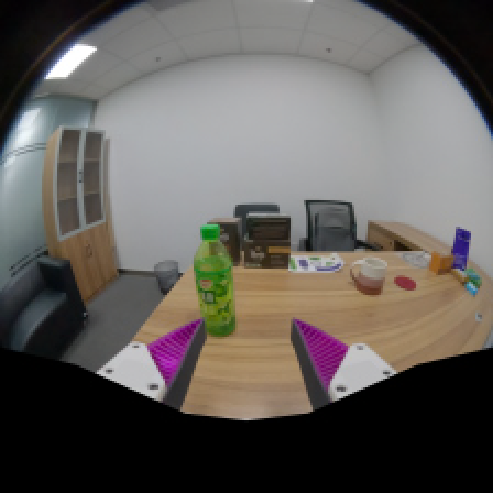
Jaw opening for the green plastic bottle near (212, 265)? roughly 5.6 cm
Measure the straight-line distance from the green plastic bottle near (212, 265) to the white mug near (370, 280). roughly 39.0 cm
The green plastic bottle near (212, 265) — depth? roughly 28.4 cm
